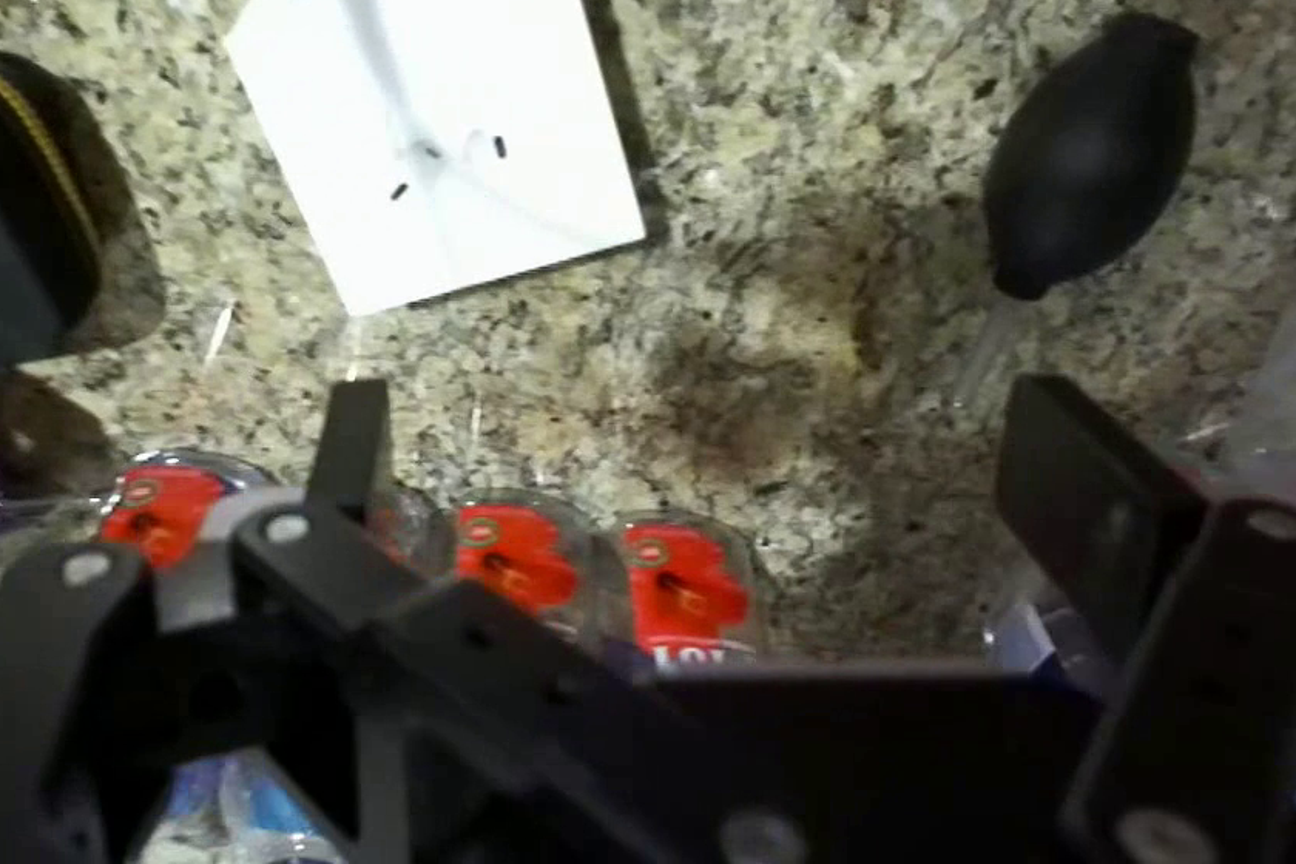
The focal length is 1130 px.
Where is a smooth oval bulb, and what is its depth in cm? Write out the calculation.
Position in the image: (1090, 158)
Opposite edges: (989, 162), (1128, 251)
Size in the image = √((1128 - 989)² + (251 - 162)²) = 165 px
Physical size ≈ 5.0 cm
Depth = focal length · physical size / size in the image = 1130 · 5.0 / 165 = 34.2 cm
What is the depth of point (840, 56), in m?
0.368
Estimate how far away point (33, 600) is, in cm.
10.2
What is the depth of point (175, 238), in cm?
40.9
